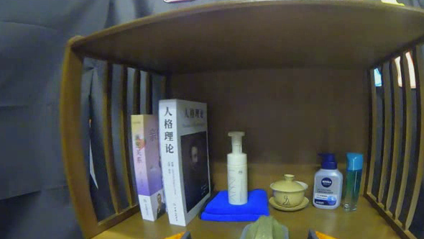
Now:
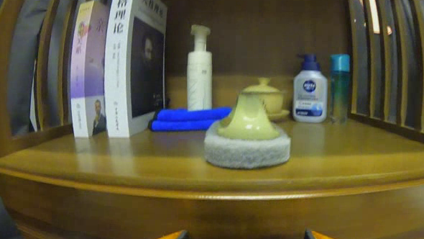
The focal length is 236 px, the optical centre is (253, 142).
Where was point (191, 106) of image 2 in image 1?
[231, 197]
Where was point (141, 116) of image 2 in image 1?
[193, 208]
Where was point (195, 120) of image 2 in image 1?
[233, 214]
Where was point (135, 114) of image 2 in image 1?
[189, 209]
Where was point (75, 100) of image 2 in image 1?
[141, 196]
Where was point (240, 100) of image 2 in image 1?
[258, 224]
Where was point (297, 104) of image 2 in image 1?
[316, 196]
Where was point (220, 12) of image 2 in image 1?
[253, 101]
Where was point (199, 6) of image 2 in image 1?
[235, 96]
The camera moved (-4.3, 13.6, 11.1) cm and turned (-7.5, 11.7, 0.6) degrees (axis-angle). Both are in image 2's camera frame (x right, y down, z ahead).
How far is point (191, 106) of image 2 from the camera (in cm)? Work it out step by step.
Same point in image 1: (231, 197)
Lens distortion: too large to triangulate
Depth ≈ 38.0 cm
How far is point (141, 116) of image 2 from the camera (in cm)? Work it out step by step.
Same point in image 1: (193, 208)
Lens distortion: too large to triangulate
Depth ≈ 32.3 cm
